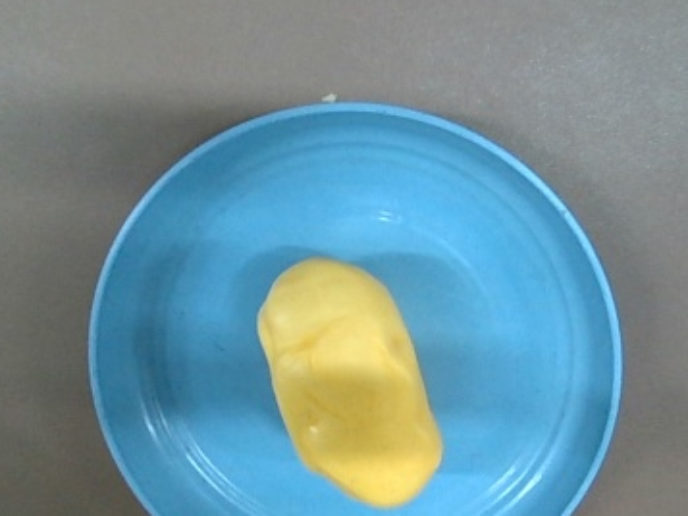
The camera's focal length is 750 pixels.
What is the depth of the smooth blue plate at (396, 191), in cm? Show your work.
Physical span ≈ 19.5 cm
Opposite edges: (91, 357), (619, 357)
Span in the image = 619 - 91 = 528 px
Depth = focal length × physical span / span in the image = 750 × 19.5 / 528 = 27.7 cm
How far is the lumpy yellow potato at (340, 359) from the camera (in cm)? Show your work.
Physical span ≈ 8.9 cm
Opposite edges: (310, 258), (385, 507)
Span in the image = √((385 - 310)² + (507 - 258)²) = 260 px
Depth = focal length × physical span / span in the image = 750 × 8.9 / 260 = 25.7 cm
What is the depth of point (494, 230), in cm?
27.6
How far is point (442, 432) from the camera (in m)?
0.297
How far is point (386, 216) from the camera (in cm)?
28.0
